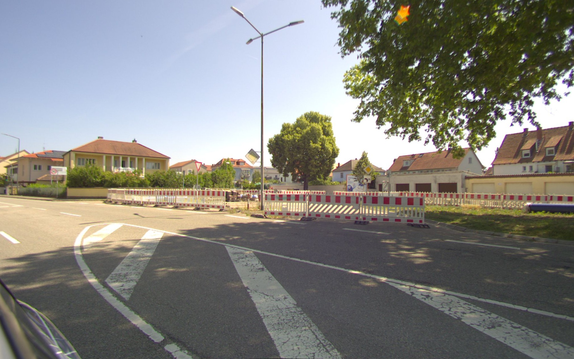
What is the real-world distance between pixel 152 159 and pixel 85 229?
48.1 m

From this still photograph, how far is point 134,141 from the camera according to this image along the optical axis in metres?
56.6

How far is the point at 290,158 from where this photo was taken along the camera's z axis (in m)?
43.1

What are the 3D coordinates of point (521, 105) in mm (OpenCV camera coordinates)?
(11035, -3287, 13753)

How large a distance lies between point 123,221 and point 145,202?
350 inches

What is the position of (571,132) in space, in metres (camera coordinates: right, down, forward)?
(43.43, -6.72, 44.86)

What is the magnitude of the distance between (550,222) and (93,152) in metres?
55.7

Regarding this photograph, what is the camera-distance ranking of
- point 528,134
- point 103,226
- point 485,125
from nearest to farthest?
point 103,226 < point 485,125 < point 528,134

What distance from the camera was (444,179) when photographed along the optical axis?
34.5 meters

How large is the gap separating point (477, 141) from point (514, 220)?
646 cm

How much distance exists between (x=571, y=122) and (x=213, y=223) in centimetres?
5854

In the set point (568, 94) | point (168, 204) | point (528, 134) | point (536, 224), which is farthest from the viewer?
point (528, 134)

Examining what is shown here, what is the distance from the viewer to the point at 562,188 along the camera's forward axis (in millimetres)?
25590

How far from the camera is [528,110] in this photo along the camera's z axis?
13.5 m

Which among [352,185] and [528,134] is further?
[528,134]

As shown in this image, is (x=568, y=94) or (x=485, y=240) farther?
(x=568, y=94)

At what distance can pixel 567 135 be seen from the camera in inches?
1772

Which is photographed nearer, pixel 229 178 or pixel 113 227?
pixel 113 227

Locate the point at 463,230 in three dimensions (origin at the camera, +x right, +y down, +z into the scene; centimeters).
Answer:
(610, 169, 1004)

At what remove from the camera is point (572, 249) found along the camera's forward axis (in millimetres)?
6591

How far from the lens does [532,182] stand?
2735 centimetres

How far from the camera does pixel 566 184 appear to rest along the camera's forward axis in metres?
25.4

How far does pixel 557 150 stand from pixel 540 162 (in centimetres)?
255
